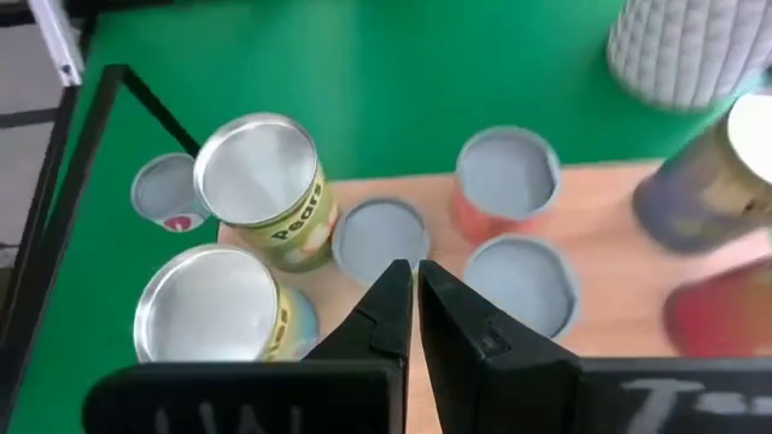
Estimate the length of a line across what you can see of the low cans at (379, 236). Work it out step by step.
Real size ≈ 6.2 cm
Edge pixels: (334, 256), (420, 220)
Size in pixels = √((420 − 334)² + (256 − 220)²) = 93 px
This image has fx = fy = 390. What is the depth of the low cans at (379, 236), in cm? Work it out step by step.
Depth = focal length × real size ÷ size in pixels = 390 × 6.2 ÷ 93 = 26.0 cm
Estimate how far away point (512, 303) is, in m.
0.219
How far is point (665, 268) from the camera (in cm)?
27.1
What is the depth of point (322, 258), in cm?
27.6
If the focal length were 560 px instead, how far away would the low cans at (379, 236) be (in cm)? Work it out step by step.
Depth = focal length × real size ÷ size in pixels = 560 × 6.2 ÷ 93 = 37.3 cm
